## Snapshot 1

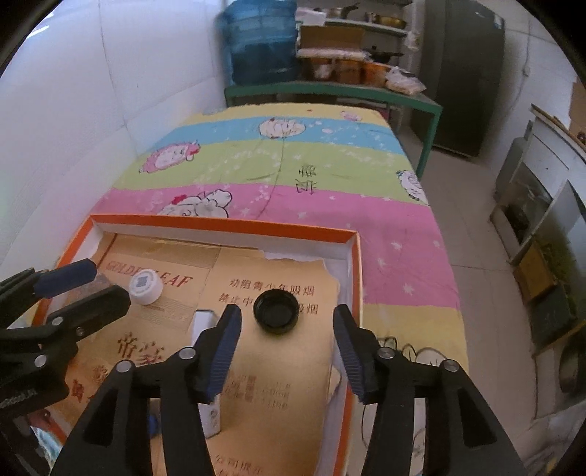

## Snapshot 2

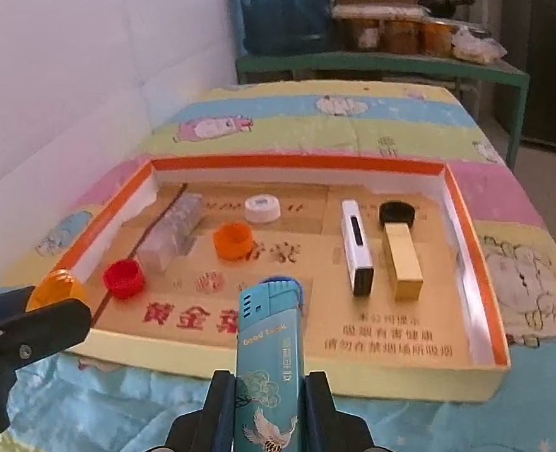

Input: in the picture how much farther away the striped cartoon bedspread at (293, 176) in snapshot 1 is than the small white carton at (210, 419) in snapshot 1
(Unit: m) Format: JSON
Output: {"result_m": 0.168}
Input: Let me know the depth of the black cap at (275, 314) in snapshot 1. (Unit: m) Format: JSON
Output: {"result_m": 0.144}
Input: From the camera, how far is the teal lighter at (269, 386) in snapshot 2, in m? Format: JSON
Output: {"result_m": 0.111}
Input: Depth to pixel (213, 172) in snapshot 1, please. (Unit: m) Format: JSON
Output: {"result_m": 0.279}
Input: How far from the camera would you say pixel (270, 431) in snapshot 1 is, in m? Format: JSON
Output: {"result_m": 0.104}
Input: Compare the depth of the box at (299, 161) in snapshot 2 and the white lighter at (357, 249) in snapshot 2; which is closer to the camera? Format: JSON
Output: {"result": "white lighter"}
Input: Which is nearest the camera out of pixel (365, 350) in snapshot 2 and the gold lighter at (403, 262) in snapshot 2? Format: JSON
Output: {"result": "pixel (365, 350) in snapshot 2"}
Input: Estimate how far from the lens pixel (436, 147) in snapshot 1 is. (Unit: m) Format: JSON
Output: {"result_m": 1.462}
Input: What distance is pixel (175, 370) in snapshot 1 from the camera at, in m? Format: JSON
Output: {"result_m": 0.064}
